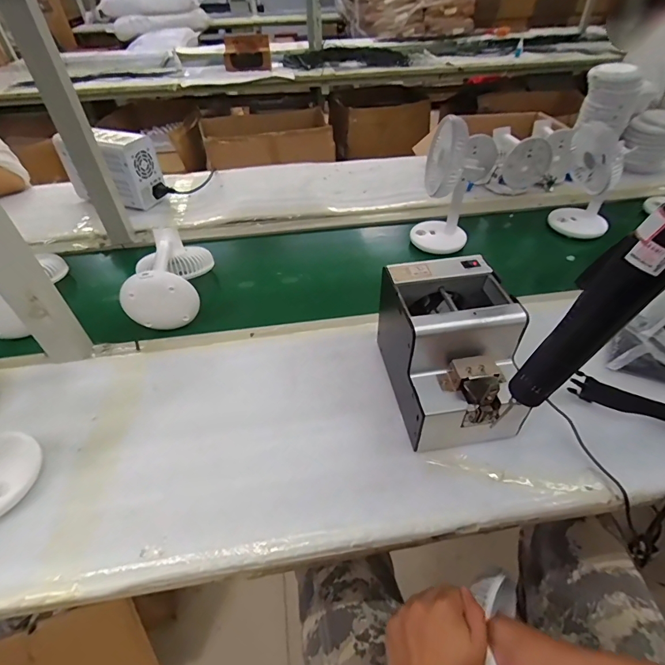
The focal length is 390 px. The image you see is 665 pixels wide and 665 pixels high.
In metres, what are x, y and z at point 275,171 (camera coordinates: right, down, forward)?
(-0.145, -0.410, 0.990)

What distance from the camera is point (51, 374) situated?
1.784 ft

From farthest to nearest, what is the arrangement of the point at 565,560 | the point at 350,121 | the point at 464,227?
the point at 350,121
the point at 464,227
the point at 565,560

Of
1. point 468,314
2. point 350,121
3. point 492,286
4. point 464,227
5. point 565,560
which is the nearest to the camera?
point 468,314

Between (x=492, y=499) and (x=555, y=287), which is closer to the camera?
(x=492, y=499)

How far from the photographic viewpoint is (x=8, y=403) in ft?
1.649

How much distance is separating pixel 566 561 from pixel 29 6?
1095 millimetres

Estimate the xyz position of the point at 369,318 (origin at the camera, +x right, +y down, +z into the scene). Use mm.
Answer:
(58, -21, 609)

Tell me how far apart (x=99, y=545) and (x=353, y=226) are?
28.07 inches

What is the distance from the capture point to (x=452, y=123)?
0.643m

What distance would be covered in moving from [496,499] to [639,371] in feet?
0.952

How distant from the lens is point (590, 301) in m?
0.292

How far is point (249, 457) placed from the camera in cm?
46.4

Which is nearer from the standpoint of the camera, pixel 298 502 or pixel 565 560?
pixel 298 502

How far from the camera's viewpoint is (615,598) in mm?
474

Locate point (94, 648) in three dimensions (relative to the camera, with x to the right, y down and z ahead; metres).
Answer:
(-0.477, 0.635, 0.780)

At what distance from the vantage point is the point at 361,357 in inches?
22.11

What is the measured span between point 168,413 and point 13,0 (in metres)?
0.634

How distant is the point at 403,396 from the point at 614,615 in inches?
13.99

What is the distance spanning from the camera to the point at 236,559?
14.75 inches

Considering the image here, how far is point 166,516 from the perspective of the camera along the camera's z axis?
41.0cm

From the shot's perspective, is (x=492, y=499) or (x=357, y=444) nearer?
(x=492, y=499)

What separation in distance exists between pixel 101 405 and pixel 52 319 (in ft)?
0.432
